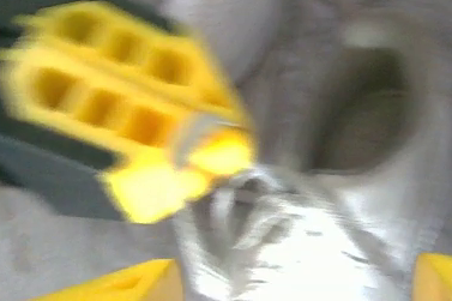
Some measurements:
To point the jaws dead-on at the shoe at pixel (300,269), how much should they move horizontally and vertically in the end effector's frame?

right 0.2 cm, then down 8.1 cm

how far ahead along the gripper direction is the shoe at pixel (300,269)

8.4 cm

